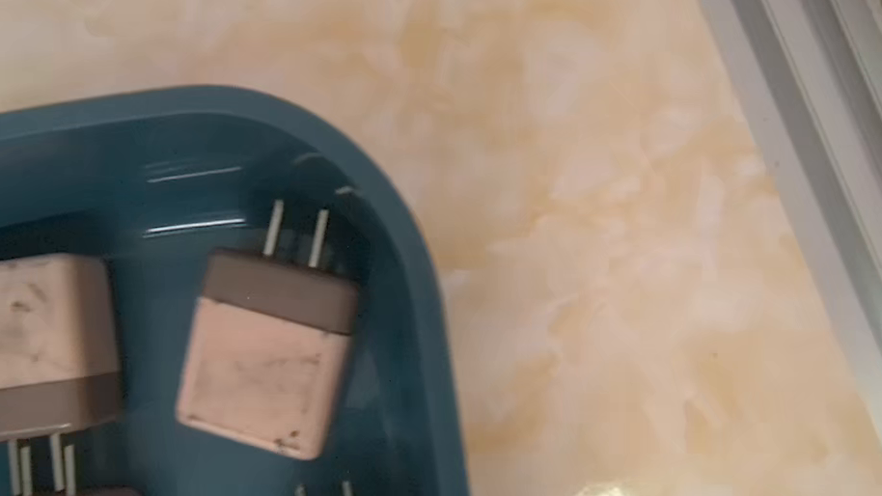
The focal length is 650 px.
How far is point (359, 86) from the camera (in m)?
0.20
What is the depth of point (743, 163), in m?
0.19
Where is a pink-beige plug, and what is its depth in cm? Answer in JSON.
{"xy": [273, 316], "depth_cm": 17.1}
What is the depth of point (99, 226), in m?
0.20
